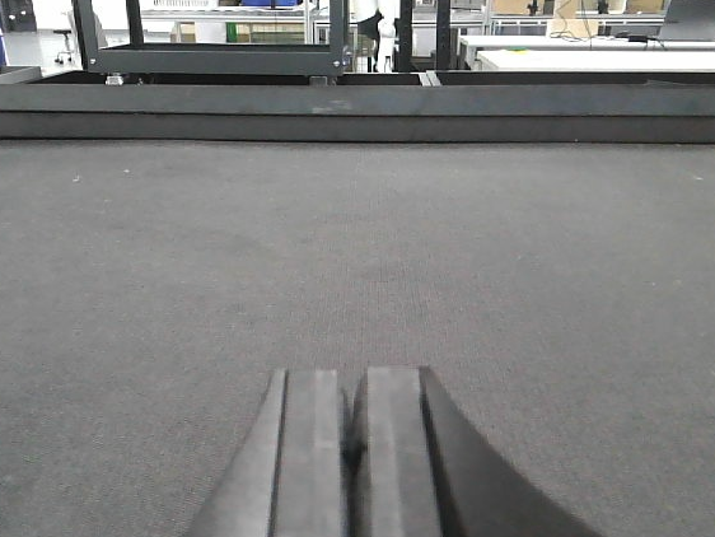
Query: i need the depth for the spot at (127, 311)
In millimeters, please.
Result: 472mm
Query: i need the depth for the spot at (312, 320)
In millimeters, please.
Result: 462mm
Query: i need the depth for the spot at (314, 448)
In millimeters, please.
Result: 91mm
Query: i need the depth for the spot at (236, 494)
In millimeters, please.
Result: 84mm
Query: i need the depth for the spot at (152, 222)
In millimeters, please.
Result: 643mm
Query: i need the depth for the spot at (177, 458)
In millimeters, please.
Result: 328mm
